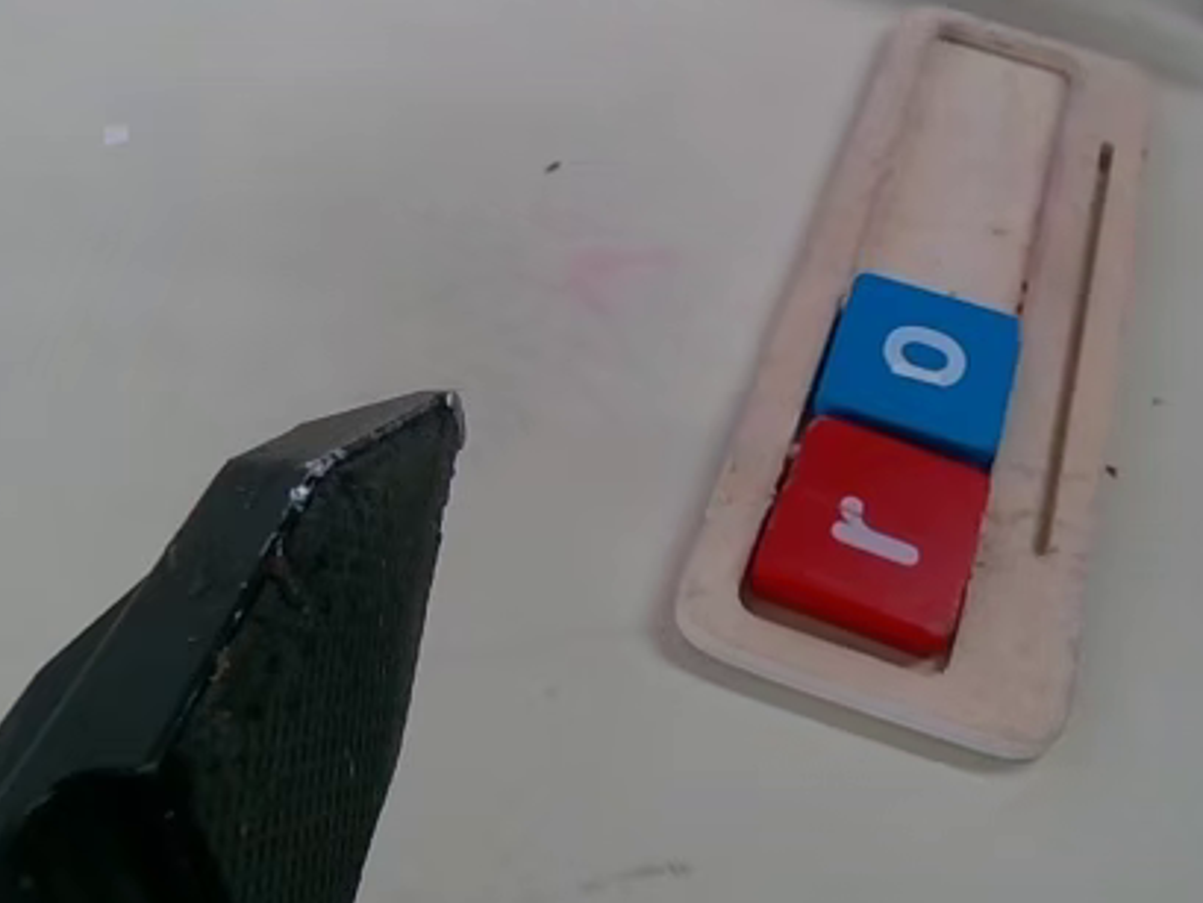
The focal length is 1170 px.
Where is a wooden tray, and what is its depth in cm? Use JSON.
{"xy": [983, 180], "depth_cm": 24.1}
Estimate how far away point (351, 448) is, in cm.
8.1
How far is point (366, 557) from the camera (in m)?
0.081
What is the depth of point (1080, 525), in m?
0.189
